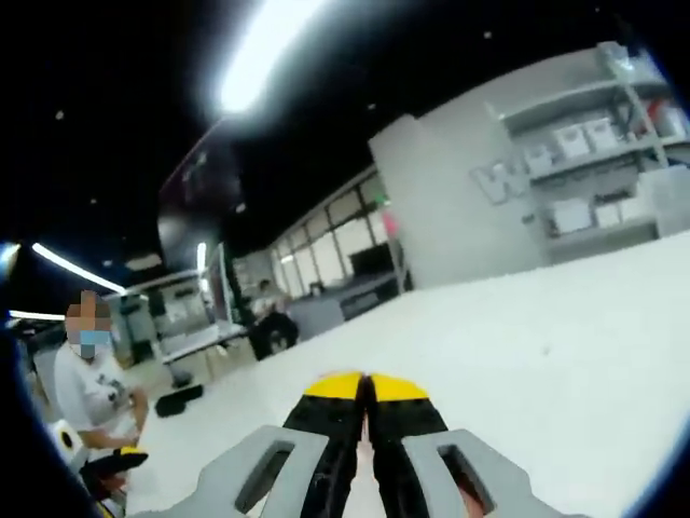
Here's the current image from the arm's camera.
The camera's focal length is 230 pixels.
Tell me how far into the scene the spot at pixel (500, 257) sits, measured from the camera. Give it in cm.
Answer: Estimated at 201.8 cm.
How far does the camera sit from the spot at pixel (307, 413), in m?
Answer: The camera is 0.070 m from the spot at pixel (307, 413).
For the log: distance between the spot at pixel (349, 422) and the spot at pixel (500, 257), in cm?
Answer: Straight line: 244.3 cm.
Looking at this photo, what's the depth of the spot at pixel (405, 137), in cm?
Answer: Around 248.2 cm.
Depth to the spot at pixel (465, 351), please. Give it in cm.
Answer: The spot at pixel (465, 351) sits about 37.8 cm away.
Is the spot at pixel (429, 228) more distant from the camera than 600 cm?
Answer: no
